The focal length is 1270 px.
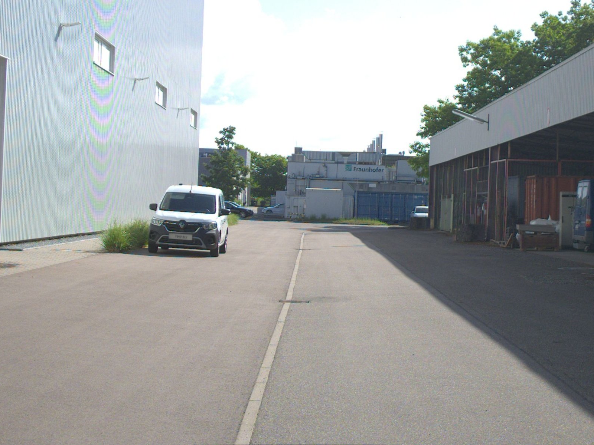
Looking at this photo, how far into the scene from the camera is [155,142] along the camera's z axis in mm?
53542

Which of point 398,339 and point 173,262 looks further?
point 173,262

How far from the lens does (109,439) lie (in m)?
7.85

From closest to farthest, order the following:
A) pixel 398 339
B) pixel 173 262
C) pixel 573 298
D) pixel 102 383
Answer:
pixel 102 383 < pixel 398 339 < pixel 573 298 < pixel 173 262

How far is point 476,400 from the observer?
32.4 ft

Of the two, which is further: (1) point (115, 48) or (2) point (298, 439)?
(1) point (115, 48)

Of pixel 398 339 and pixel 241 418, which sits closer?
pixel 241 418

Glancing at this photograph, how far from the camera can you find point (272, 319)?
16.7 meters

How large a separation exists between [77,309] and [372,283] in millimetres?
9412

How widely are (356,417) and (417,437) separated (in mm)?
733

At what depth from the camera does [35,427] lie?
8113 millimetres

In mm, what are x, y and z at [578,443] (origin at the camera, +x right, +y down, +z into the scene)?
(1801, 1406, 8158)

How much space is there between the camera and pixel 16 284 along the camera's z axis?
64.2 feet

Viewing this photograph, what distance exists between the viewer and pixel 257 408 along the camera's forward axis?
942 centimetres

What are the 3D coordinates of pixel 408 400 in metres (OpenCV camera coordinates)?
(0.87, 1.38, 9.97)

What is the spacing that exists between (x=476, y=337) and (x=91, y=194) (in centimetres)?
2618

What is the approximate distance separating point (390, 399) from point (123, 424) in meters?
2.30

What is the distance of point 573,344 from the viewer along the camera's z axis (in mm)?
13938

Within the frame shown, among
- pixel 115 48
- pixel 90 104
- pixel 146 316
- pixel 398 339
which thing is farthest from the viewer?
pixel 115 48

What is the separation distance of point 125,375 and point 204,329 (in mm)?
4298

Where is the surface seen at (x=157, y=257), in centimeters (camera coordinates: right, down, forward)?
(-326, 82, 2976)

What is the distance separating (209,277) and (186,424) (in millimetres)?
15924

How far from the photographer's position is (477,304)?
19.2 m
